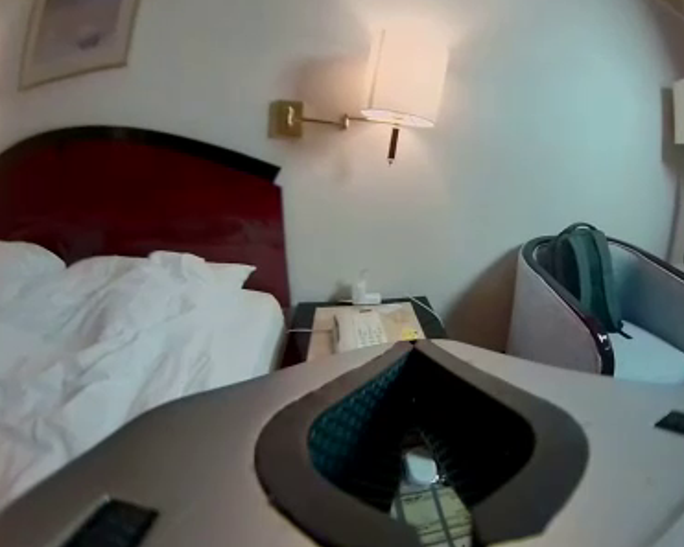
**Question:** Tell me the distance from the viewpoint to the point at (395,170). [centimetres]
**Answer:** Estimated at 94.3 centimetres.

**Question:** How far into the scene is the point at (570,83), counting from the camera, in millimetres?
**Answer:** The depth is 763 millimetres.

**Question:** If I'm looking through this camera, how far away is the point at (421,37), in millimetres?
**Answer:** It's roughly 573 millimetres from the lens.

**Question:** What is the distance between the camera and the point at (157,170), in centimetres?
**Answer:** It's 93.5 centimetres away.

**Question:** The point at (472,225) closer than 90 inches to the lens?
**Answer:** yep

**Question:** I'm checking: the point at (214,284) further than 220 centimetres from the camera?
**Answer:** nope

